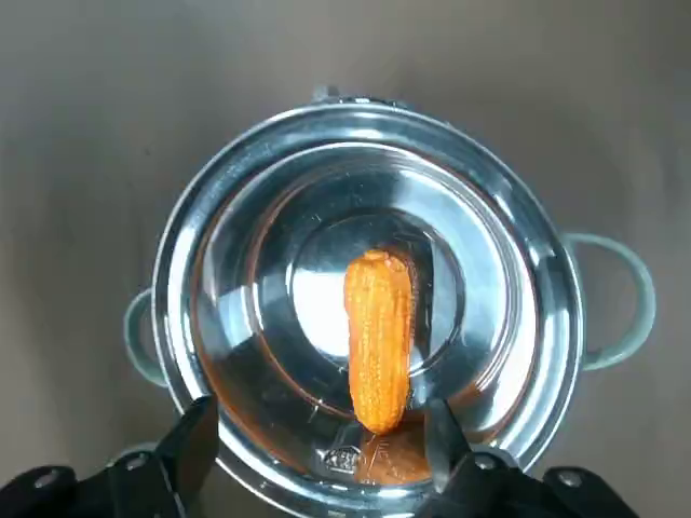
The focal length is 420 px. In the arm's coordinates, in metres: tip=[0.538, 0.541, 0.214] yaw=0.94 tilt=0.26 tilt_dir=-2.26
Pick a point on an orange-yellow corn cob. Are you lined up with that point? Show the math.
Orange-yellow corn cob: at (380, 340)
Where the gripper would land: (382, 326)
Offset right in the picture ≈ -0.001 m
Offset up in the picture ≈ -0.009 m
Picture right, in the arm's axes = (cos(yaw), sin(yaw)) = (cos(0.94), sin(0.94)) = (0.590, 0.808)
Picture up, in the arm's axes = (-sin(yaw), cos(yaw)) = (-0.808, 0.590)
Move = offset right * picture right + offset up * picture up = -0.001 * (0.590, 0.808) + (-0.009) * (-0.808, 0.590) = (0.007, -0.006) m
Target = tip + move = (0.538, 0.541) + (0.007, -0.006) = (0.545, 0.535) m
Length of the move = sqrt(0.007^2 + (-0.006)^2) = 0.009 m
Lined up (within 0.02 m)? 0.009 < 0.02, so yes
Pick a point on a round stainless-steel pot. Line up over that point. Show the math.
Round stainless-steel pot: at (173, 283)
Where the gripper would land: (382, 326)
Offset right in the picture ≈ -0.120 m
Offset up in the picture ≈ 0.032 m
Picture right, in the arm's axes = (cos(yaw), sin(yaw)) = (cos(0.94), sin(0.94)) = (0.590, 0.808)
Picture up, in the arm's axes = (-sin(yaw), cos(yaw)) = (-0.808, 0.590)
Move = offset right * picture right + offset up * picture up = -0.120 * (0.590, 0.808) + 0.032 * (-0.808, 0.590) = (-0.097, -0.078) m
Target = tip + move = (0.538, 0.541) + (-0.097, -0.078) = (0.441, 0.463) m
Length of the move = sqrt((-0.097)^2 + (-0.078)^2) = 0.124 m
Lined up before the move (within 0.02 m)? 0.124 >= 0.02, so no
